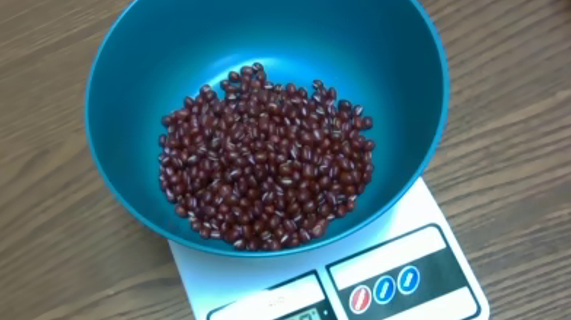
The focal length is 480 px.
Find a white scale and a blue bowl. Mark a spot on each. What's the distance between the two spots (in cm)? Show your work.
White scale: pixel (316, 316), depth ≈ 26.4 cm
Blue bowl: pixel (322, 19), depth ≈ 26.8 cm
Offset in the image plane ≈ 16.8 cm
Depth offset = 26.8 - 26.4 = 0.4 cm
Straight-line distance = √(offset in the image plane² + depth offset²) = √(16.8² + 0.4²) = 16.8 cm
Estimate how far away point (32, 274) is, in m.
0.318
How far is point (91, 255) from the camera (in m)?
0.316
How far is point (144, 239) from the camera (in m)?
0.314
